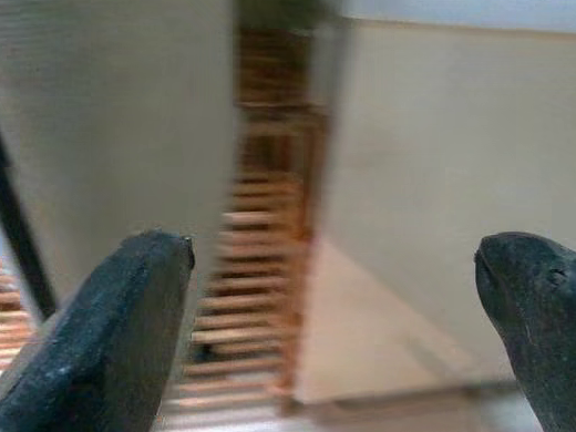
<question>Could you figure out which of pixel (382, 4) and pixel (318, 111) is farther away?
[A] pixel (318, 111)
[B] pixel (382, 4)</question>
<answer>[A]</answer>
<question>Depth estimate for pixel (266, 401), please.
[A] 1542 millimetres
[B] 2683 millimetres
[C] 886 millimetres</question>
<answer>[C]</answer>
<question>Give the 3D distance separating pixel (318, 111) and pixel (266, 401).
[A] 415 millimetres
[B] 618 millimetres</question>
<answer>[B]</answer>
